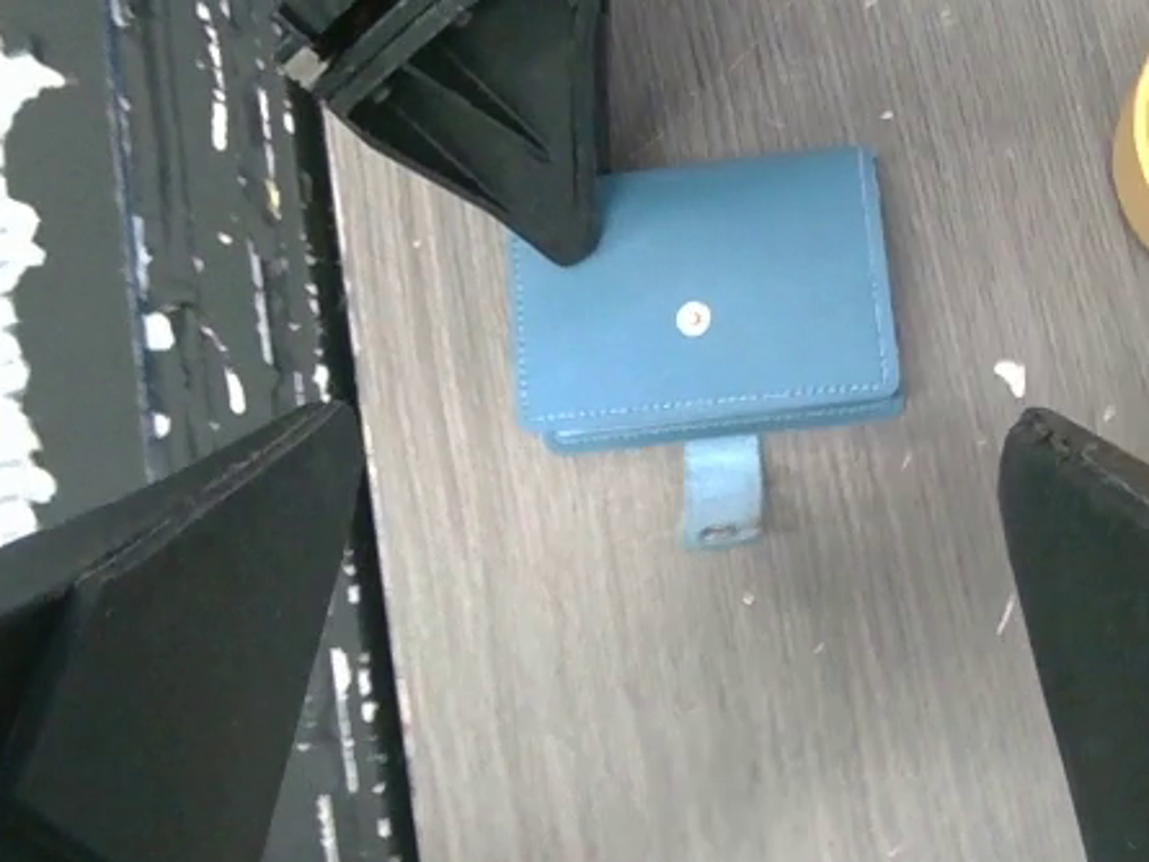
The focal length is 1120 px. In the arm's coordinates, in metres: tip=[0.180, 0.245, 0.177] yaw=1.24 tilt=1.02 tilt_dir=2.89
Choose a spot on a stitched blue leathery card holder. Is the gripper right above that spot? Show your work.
Stitched blue leathery card holder: at (708, 339)
Spot straight below the gripper: (757, 443)
Offset right in the image ≈ -0.012 m
Offset up in the image ≈ 0.028 m
Image right, in the arm's axes = (cos(yaw), sin(yaw)) = (cos(1.24), sin(1.24)) = (0.325, 0.946)
Image up, in the arm's axes = (-sin(yaw), cos(yaw)) = (-0.946, 0.325)
Move = offset right × image right + offset up × image up = -0.012 × (0.325, 0.946) + 0.028 × (-0.946, 0.325) = (-0.030, -0.002) m
Goal = tip + move = (0.180, 0.245) + (-0.030, -0.002) = (0.150, 0.243) m
Length of the move = √((-0.030)² + (-0.002)²) = 0.030 m
Lined up (within 0.02 m)? 0.030 ≥ 0.02, so no
